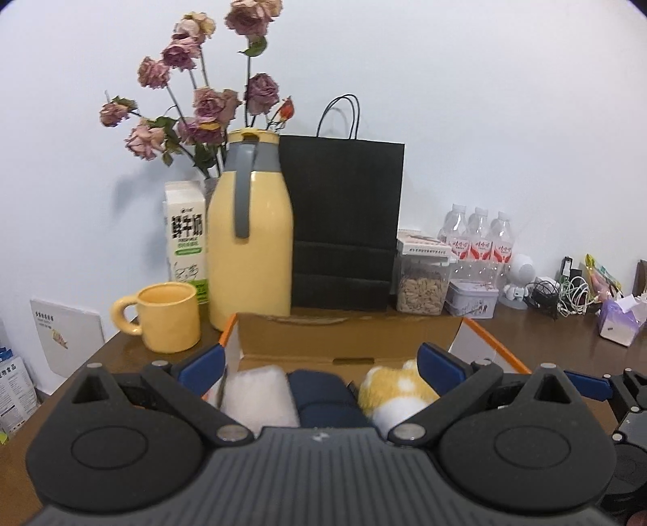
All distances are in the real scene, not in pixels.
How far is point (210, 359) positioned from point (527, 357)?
1.685ft

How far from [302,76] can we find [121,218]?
0.576 metres

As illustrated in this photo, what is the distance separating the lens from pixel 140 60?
541 mm

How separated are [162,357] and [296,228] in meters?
0.329

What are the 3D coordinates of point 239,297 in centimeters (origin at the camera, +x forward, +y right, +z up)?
(43.5, -12.0, -4.1)

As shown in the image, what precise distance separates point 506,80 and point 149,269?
104.6 cm

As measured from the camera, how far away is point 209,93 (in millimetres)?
393

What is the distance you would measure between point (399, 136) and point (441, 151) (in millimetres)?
104

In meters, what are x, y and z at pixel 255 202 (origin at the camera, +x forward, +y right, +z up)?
(0.408, -0.092, 0.094)

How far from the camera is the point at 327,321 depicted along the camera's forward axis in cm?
38.5

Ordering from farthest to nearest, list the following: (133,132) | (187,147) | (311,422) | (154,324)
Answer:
1. (187,147)
2. (133,132)
3. (154,324)
4. (311,422)

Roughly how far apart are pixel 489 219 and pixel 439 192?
148 millimetres

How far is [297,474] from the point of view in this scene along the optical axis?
0.047 metres

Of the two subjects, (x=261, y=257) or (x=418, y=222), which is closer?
(x=261, y=257)

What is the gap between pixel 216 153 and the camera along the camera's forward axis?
51.4cm

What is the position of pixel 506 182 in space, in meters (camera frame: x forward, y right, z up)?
(0.623, 0.458, 0.216)

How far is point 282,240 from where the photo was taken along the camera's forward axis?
0.447 metres

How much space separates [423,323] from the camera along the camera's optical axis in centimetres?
40.1

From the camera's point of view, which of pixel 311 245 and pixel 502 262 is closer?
pixel 311 245

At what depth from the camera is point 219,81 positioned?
22.39 inches

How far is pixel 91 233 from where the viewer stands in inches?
26.58

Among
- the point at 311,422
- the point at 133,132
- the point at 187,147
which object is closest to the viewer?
the point at 311,422

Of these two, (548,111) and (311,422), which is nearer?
(311,422)
